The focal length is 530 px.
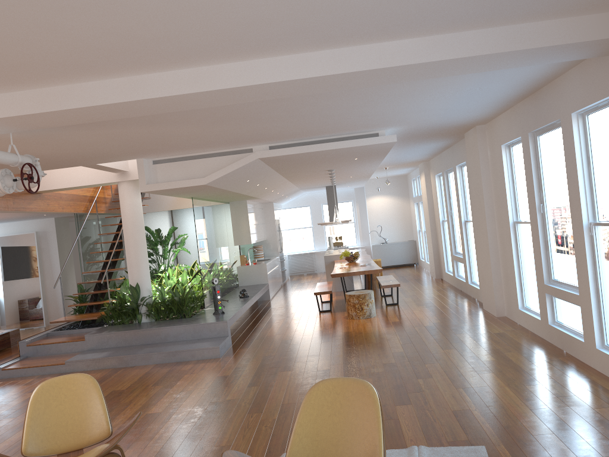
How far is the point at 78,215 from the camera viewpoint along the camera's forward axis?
32.5 ft

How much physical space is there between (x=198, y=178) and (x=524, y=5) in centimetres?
478

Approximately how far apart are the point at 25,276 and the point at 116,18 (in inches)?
408

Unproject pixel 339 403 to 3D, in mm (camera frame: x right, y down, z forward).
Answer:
(191, 958, 2895)

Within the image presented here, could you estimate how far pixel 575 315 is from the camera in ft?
17.4

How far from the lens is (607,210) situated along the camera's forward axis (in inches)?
178

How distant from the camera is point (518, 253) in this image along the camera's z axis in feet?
22.2

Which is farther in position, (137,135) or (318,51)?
(137,135)

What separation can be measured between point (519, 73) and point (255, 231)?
8564 millimetres

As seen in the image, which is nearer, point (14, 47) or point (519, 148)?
point (14, 47)

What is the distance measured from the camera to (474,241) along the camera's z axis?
9048 millimetres

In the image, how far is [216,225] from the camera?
1039cm

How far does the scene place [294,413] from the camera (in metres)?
4.54

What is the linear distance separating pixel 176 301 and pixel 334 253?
4995 mm

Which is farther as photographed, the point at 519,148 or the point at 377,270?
the point at 377,270

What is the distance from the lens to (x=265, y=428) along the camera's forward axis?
428 centimetres

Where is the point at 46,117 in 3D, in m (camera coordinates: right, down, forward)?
(-1.93, -0.83, 3.96)

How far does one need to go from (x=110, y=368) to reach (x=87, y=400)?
11.5ft

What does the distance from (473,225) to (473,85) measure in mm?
4178

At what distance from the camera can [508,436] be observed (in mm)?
3648

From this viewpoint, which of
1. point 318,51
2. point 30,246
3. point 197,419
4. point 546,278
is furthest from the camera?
point 30,246

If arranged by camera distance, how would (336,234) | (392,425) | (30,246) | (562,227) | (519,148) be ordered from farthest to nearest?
(336,234)
(30,246)
(519,148)
(562,227)
(392,425)

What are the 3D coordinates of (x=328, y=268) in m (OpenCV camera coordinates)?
(0.54, 0.89, 11.89)
